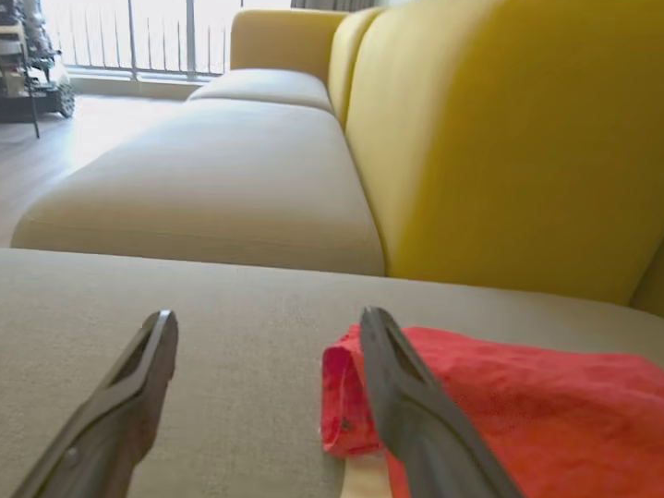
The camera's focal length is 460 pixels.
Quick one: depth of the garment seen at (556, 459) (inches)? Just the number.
8.7
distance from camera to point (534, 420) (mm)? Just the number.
233
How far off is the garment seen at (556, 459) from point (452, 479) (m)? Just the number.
0.186
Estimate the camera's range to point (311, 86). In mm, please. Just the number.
2140
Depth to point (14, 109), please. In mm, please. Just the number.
2537
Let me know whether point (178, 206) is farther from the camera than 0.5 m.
Yes.
